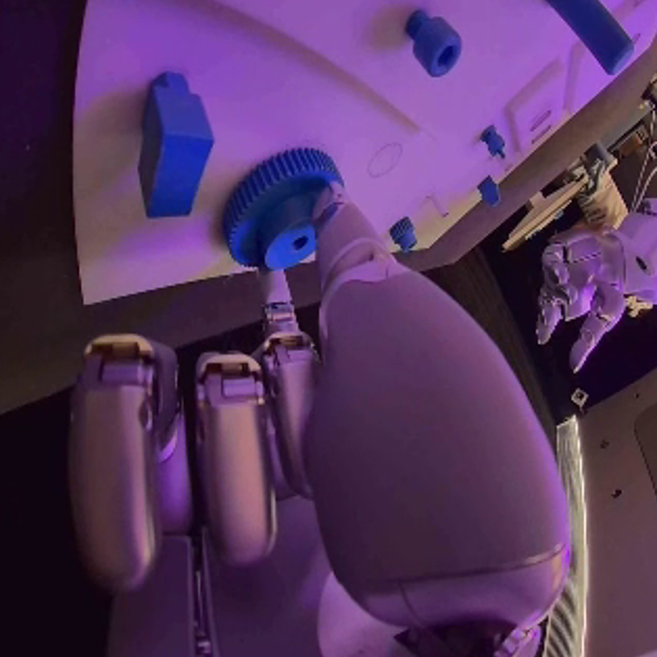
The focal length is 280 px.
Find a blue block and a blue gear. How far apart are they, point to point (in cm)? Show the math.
Blue block: pixel (176, 147), depth ~ 5.1 cm
Blue gear: pixel (268, 220), depth ~ 11.8 cm
Difference across the image ~ 0.6 cm
Depth difference = 11.8 - 5.1 = 6.7 cm
Total distance = sqrt(difference across the image**2 + depth difference**2) = sqrt(0.6**2 + 6.7**2) = 6.7 cm
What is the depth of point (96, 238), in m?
0.084
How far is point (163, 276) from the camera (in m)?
0.132
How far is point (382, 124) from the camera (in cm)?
12.3
